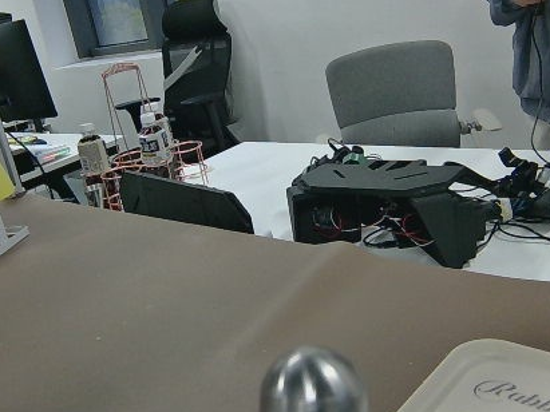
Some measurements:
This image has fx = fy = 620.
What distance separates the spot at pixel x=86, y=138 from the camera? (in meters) 1.350 meters
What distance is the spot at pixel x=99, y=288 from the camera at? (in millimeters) 808 millimeters
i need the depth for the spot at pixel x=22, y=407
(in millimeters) 594 millimeters
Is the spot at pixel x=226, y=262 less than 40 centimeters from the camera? No
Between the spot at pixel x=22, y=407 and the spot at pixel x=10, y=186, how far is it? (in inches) 21.5 inches
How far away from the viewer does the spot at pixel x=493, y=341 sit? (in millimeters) 537 millimeters
